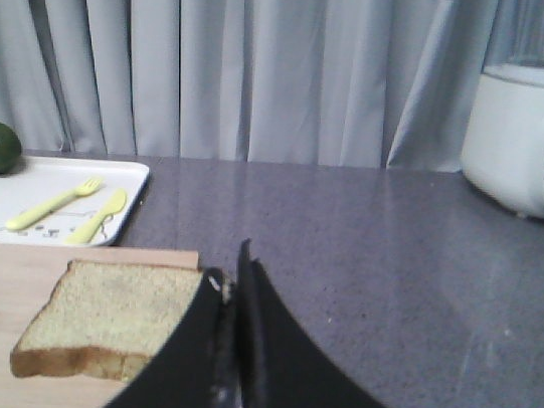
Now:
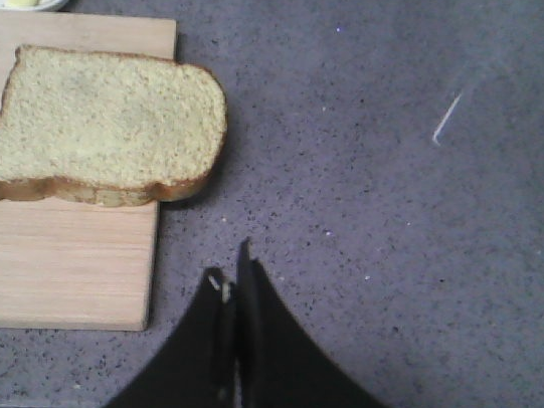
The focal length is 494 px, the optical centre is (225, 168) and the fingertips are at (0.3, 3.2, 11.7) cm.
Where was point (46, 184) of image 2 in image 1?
[80, 355]
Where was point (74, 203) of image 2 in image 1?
[101, 380]
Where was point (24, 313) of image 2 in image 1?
out of view
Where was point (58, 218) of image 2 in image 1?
[84, 391]
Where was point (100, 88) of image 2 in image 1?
[134, 287]
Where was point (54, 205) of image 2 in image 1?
[82, 381]
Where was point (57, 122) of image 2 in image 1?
[96, 308]
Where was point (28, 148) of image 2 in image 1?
[68, 326]
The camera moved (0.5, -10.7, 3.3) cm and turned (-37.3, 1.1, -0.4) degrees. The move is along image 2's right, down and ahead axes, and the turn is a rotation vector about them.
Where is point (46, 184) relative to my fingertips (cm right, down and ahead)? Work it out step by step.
In image 1: (80, 355)
Lens distortion: small
Without the rotation = (80, 355) rotated by (37.3, -1.1, 0.4) degrees = (73, 20)
Disparity in y = 20 - 184 = -164 px
Pixels from centre = 20 - 168 = -148 px
Depth = (focal length × move down - pixels from centre × move ahead) / disparity = (494 × (-10.7) - (-148) × 3.3) / (-164) = (-5285.8 - (-488.4)) / (-164) = -4797.4 / (-164) = 29.3 cm
Right of the camera = (x - centre x) × depth / focal length = (46 - 225) × 29.3 / 494 = -10.6 cm
Down from the camera = (y - centre y) × depth / focal length = (184 - 168) × 29.3 / 494 = 0.9 cm
Offset = (right, down, depth) - fingertips = (-10.6, 0.9, 29.3) - (0.3, 3.2, 11.7) = (-10.9, -2.3, 17.6) cm
Between the fingers? no
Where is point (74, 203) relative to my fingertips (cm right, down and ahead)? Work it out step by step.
In image 1: (101, 380)
Lens distortion: small
Without the rotation = (101, 380) rotated by (37.3, -1.1, 0.4) degrees = (97, 43)
Disparity in y = 43 - 203 = -160 px
Pixels from centre = 43 - 168 = -125 px
Depth = (focal length × move down - pixels from centre × move ahead) / disparity = (494 × (-10.7) - (-125) × 3.3) / (-160) = (-5285.8 - (-412.5)) / (-160) = -4873.3 / (-160) = 30.5 cm
Right of the camera = (x - centre x) × depth / focal length = (74 - 225) × 30.5 / 494 = -9.3 cm
Down from the camera = (y - centre y) × depth / focal length = (203 - 168) × 30.5 / 494 = 2.2 cm
Offset = (right, down, depth) - fingertips = (-9.3, 2.2, 30.5) - (0.3, 3.2, 11.7) = (-9.6, -1.0, 18.8) cm
Between the fingers? no
